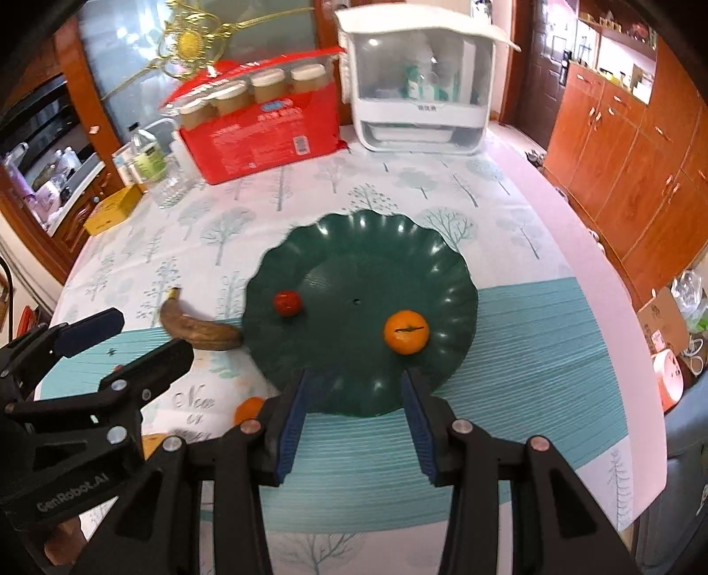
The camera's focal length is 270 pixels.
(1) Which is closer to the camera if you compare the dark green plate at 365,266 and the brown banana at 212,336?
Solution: The brown banana
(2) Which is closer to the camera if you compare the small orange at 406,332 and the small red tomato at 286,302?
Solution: The small orange
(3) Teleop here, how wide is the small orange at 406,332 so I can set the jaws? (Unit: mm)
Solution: Roughly 40 millimetres
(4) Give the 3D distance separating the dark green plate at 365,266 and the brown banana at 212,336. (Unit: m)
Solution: Roughly 0.18 metres
